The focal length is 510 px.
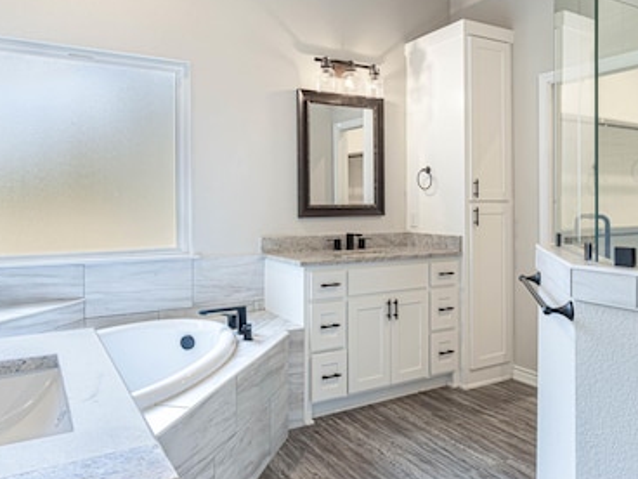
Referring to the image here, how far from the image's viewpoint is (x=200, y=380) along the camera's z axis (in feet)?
6.69

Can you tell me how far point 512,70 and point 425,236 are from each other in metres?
1.33

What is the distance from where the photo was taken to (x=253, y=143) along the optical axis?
3249 millimetres

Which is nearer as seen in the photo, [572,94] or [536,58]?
[572,94]

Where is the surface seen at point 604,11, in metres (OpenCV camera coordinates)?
(1.13, -0.91, 1.94)

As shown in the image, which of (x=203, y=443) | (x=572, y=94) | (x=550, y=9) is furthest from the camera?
(x=550, y=9)

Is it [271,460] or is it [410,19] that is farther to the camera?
[410,19]

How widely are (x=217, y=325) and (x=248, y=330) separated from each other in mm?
208

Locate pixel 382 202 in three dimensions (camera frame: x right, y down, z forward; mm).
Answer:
(473, -288, 3757)

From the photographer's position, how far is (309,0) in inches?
133

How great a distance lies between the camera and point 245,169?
3232 millimetres

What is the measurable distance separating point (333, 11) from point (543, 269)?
2.49 meters

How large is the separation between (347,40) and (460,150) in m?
1.13

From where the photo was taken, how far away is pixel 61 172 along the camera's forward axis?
2798 mm

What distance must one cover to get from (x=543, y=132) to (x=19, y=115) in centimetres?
316

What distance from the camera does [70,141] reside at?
9.22 feet

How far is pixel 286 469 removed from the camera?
2.43 metres

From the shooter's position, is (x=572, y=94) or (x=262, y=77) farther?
(x=262, y=77)

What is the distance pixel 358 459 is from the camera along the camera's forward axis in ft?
8.28

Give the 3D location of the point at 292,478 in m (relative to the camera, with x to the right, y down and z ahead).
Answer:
(-0.12, 1.06, 2.35)

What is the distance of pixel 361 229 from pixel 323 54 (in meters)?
1.28

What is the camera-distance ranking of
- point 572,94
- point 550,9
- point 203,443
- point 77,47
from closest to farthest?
point 203,443 → point 572,94 → point 77,47 → point 550,9

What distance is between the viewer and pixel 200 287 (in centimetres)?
310
